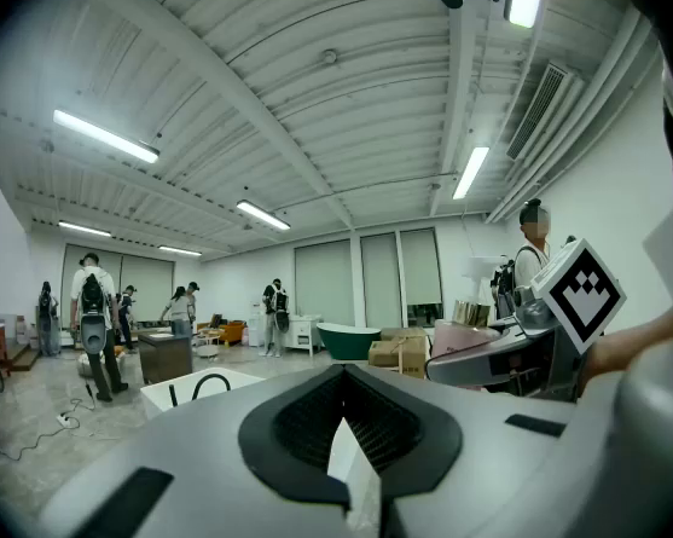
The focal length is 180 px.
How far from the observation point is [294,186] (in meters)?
2.762

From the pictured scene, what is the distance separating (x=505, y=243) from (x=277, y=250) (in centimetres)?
563.9

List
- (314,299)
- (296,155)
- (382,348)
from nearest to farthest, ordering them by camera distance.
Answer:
(296,155) < (382,348) < (314,299)

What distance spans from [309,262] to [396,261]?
2.135 metres

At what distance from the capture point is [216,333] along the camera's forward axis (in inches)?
158.35

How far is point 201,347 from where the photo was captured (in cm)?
344.7

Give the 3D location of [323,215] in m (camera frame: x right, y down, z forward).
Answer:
(-0.290, -1.155, 3.879)

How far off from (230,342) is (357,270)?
4.004m

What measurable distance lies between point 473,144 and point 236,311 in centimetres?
662.8

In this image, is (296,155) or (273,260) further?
(273,260)

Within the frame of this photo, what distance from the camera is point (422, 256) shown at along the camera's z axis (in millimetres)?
3743

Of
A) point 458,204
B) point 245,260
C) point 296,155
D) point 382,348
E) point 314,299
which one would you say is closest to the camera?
point 296,155

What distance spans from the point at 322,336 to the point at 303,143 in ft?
10.520

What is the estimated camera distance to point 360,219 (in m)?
4.008

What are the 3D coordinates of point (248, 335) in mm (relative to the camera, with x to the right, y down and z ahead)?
(-2475, 1851, 4674)

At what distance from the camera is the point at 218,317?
16.973ft

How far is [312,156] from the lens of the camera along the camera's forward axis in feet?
7.012

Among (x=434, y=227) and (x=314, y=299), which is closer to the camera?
(x=434, y=227)

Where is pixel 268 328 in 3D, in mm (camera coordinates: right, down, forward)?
(-1463, 1273, 3714)

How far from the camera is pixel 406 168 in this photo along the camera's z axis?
2413mm

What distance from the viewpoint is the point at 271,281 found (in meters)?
4.921

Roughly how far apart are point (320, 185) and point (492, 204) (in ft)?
11.770

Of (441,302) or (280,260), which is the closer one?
(441,302)
